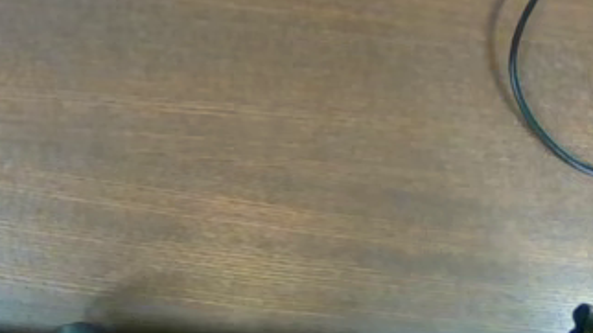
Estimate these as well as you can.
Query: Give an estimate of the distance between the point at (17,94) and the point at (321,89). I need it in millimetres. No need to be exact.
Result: Approximately 187 millimeters
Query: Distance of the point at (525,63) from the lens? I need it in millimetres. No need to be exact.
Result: Approximately 390 millimeters
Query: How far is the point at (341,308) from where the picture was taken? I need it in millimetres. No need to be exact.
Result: Approximately 373 millimeters
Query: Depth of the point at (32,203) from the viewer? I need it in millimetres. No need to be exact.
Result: Approximately 361 millimeters
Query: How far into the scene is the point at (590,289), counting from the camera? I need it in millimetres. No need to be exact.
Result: Approximately 387 millimeters
